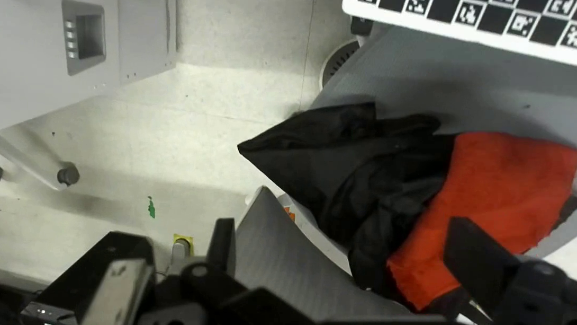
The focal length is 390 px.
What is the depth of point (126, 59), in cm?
92.7
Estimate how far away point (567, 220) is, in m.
0.64
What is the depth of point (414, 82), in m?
0.60
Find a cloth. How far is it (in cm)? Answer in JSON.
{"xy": [359, 166], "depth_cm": 61.4}
